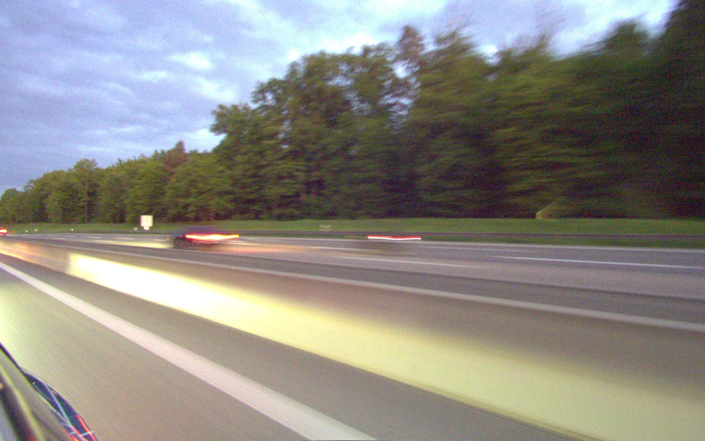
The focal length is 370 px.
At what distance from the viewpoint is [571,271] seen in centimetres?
1083

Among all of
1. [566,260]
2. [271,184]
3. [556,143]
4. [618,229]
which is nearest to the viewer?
[566,260]

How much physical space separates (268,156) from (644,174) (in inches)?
1918

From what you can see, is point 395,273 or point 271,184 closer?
point 395,273

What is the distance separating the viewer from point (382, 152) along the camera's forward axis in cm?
4770

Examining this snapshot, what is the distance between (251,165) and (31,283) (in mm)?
57985

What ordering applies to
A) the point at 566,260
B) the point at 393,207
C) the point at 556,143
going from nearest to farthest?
1. the point at 566,260
2. the point at 556,143
3. the point at 393,207

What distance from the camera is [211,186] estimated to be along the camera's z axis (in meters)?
61.4

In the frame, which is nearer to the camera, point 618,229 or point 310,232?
point 618,229

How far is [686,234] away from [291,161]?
54.5 meters

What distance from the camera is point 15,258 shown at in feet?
59.8

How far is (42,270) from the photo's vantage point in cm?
1288

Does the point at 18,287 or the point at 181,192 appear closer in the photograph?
the point at 18,287

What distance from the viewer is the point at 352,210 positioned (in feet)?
178

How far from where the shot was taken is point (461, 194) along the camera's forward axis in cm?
3909

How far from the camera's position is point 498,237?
26827 mm

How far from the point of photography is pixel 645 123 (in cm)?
2937

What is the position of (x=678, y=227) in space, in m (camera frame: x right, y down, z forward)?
(20.47, 0.48, 22.64)

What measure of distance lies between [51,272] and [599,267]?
17.6m

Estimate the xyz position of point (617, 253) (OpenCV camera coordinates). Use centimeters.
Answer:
(1175, 144, 1594)

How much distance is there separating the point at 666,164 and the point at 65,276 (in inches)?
1434

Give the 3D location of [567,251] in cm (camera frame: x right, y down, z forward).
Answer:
(1073, 151, 1786)

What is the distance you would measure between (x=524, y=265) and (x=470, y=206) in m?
26.2
